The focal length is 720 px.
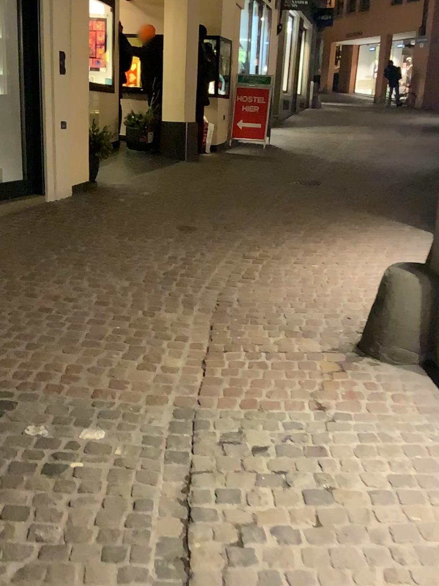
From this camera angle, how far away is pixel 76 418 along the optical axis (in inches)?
113

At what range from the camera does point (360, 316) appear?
422 centimetres

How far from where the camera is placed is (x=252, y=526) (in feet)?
7.41

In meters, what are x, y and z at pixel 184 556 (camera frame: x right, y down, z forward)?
(-0.10, 0.78, 2.11)

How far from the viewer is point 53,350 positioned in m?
3.53

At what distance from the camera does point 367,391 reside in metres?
3.22

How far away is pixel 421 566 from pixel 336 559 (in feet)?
0.80

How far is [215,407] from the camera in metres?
3.05

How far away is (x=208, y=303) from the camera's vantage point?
4.35 metres

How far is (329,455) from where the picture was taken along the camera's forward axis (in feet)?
8.83

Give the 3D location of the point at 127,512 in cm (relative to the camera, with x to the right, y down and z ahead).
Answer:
(-30, 71, 229)

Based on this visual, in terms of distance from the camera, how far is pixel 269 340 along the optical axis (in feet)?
12.5

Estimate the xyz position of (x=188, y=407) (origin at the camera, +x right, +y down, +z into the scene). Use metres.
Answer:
(-0.13, 0.49, 3.04)
